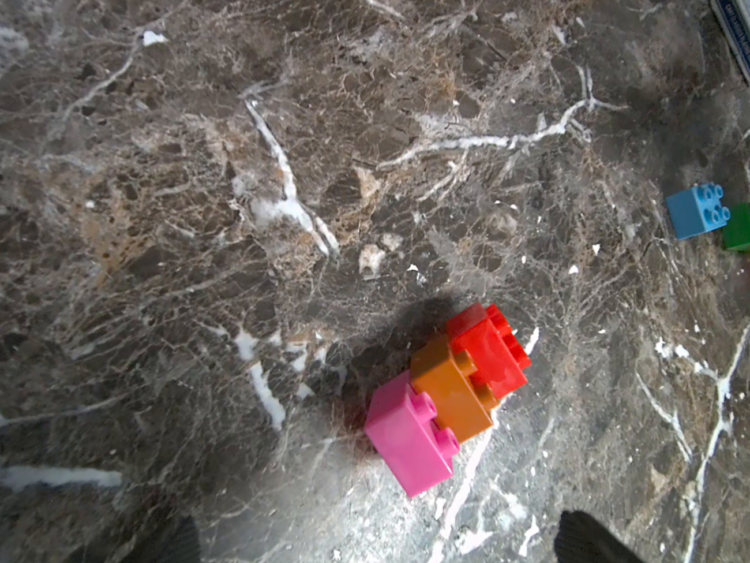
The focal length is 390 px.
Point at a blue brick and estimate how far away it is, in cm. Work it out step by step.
Pixel: (698, 212)
Opposite edges: (691, 188), (705, 232)
Apparent size = √((705 − 691)² + (232 − 188)²) = 46 px
Actual size ≈ 3.1 cm
Depth = focal length × actual size / apparent size = 390 × 3.1 / 46 = 26.3 cm
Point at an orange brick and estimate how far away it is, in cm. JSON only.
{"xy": [464, 402], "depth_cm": 15.1}
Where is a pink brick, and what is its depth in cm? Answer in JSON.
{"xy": [417, 448], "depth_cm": 14.1}
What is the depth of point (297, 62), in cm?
18.3
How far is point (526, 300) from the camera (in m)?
0.22
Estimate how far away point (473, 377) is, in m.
0.16
